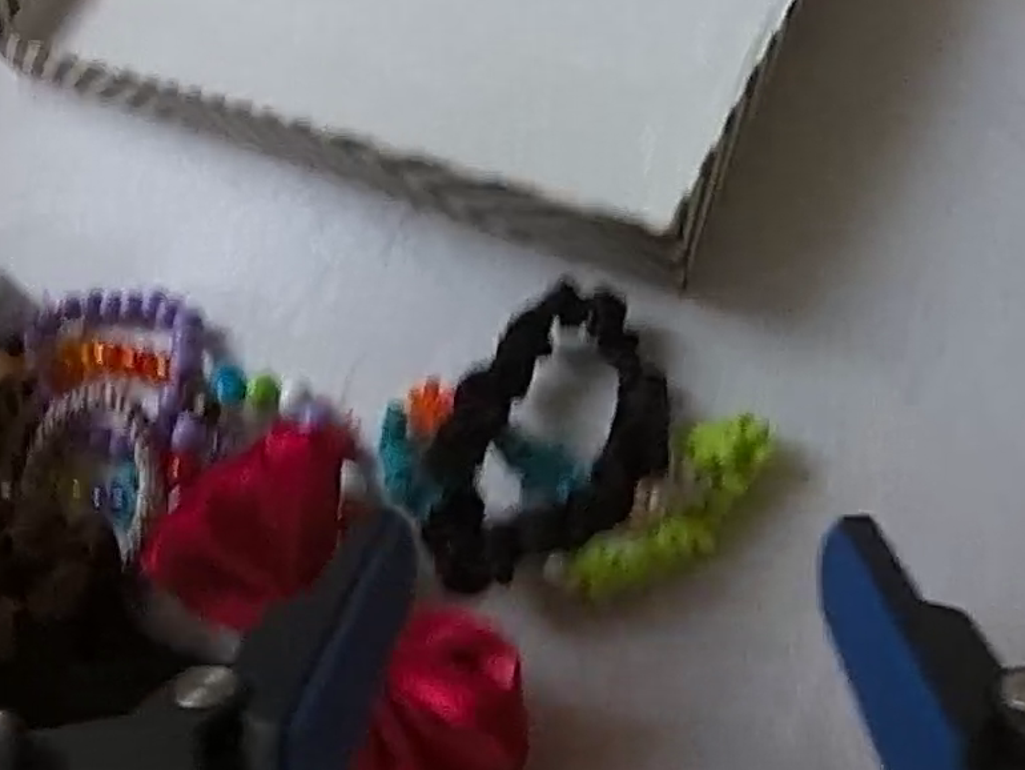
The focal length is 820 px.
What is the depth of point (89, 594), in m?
0.155
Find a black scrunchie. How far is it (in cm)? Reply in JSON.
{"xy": [471, 550], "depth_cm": 15.1}
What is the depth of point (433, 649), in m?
0.139
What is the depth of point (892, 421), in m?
0.176
